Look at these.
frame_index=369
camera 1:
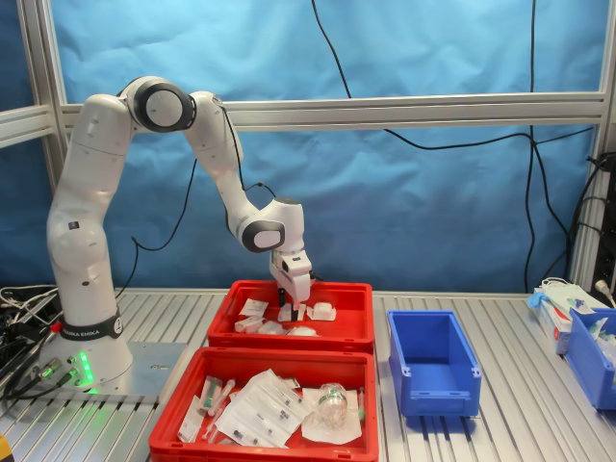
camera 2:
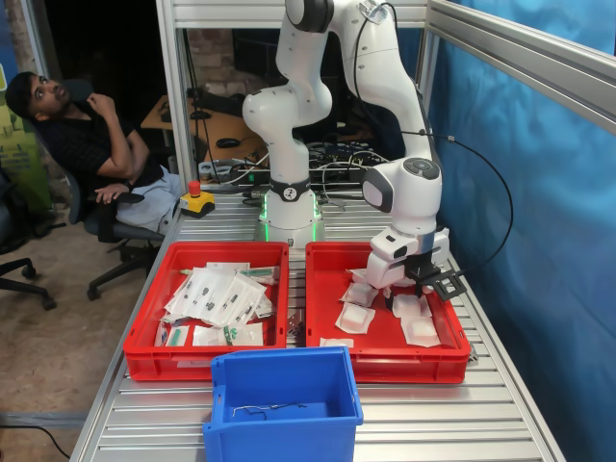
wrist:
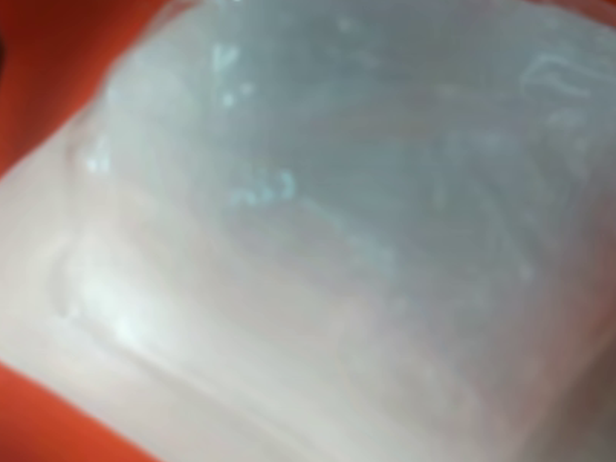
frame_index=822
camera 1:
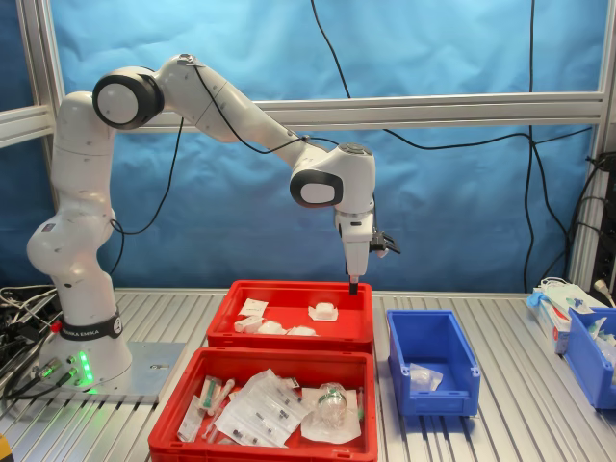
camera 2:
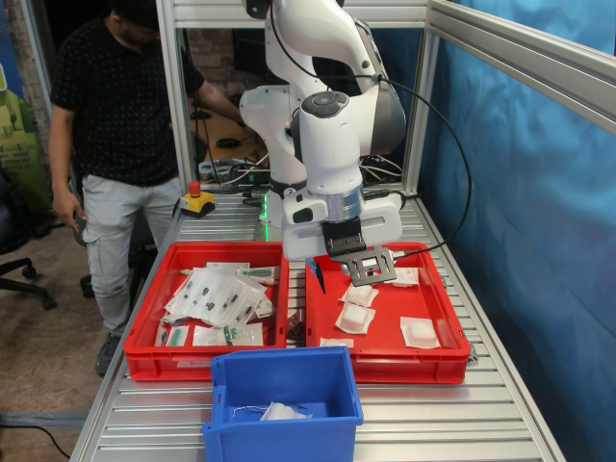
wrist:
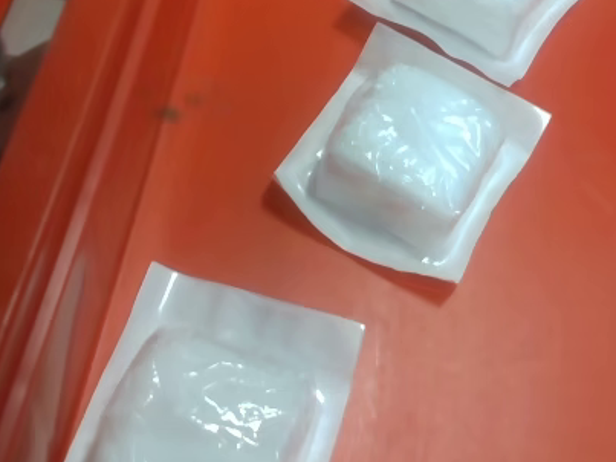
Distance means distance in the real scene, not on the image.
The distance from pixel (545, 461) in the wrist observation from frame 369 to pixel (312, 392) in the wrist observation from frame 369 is 0.024 m.
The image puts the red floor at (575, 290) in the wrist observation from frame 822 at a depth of 0.309 m.
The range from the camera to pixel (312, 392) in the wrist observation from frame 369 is 0.097 m.
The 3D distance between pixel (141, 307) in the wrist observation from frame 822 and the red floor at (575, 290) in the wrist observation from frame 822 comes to 0.141 m.
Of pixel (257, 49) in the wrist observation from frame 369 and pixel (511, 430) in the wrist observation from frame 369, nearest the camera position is pixel (511, 430) in the wrist observation from frame 369.
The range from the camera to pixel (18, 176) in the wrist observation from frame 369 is 0.111 m.
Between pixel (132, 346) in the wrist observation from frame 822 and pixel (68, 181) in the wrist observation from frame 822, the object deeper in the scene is pixel (132, 346) in the wrist observation from frame 822.
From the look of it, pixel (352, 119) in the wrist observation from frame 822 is 0.300 m from the camera.
